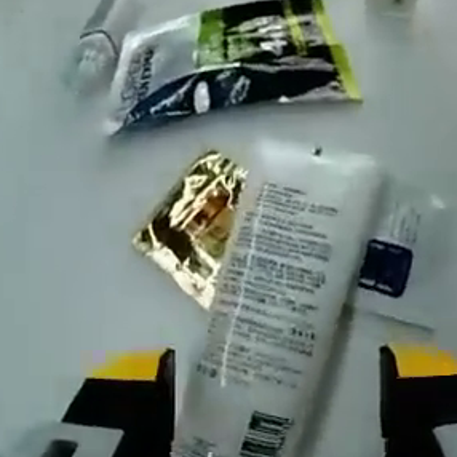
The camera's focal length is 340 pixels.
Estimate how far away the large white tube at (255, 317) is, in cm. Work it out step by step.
Physical size ≈ 4.6 cm
Edge pixels: (211, 304), (331, 340)
Apparent size = √((331 - 211)² + (340 - 304)²) = 125 px
Depth = focal length × physical size / apparent size = 340 × 4.6 / 125 = 12.5 cm
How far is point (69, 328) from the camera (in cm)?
14.2
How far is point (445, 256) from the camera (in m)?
0.142
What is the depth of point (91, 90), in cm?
21.4
